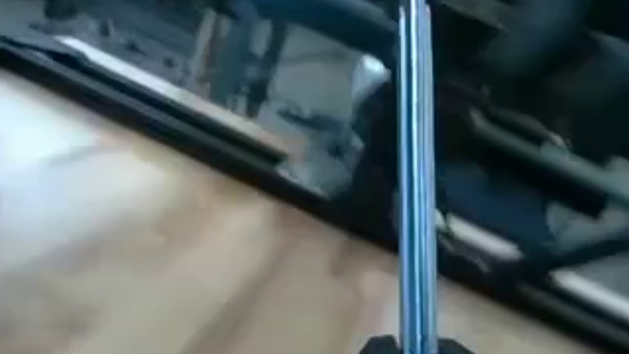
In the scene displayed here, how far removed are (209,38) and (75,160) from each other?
0.739 metres

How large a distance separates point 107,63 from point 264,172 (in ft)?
0.812

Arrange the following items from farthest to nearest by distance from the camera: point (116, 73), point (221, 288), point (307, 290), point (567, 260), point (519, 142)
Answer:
1. point (519, 142)
2. point (116, 73)
3. point (567, 260)
4. point (307, 290)
5. point (221, 288)

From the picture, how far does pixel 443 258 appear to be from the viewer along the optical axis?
563 mm

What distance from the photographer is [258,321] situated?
39.2 centimetres

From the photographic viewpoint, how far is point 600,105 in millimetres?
175

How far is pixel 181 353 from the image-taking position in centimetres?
33.8

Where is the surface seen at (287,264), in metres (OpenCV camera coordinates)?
(-0.020, 0.066, 0.477)

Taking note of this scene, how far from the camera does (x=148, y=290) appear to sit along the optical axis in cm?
38.2

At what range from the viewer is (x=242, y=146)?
0.622 meters

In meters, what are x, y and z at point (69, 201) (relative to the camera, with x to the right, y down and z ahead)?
(-0.166, 0.018, 0.444)

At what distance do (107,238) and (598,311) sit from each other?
1.442 feet

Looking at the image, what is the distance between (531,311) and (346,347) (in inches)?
9.07

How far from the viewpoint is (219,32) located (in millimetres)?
1195

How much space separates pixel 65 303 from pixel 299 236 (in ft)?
0.734

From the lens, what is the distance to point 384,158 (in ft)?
1.856

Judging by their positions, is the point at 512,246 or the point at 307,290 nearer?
the point at 307,290

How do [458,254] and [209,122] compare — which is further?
[209,122]

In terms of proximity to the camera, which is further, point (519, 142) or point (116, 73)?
point (519, 142)

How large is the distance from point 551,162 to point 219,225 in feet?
2.131

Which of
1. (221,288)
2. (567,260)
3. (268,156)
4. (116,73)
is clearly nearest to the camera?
(221,288)

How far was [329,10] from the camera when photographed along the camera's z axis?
1.020m

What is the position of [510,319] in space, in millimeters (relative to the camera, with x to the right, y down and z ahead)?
(170, 124, 534)
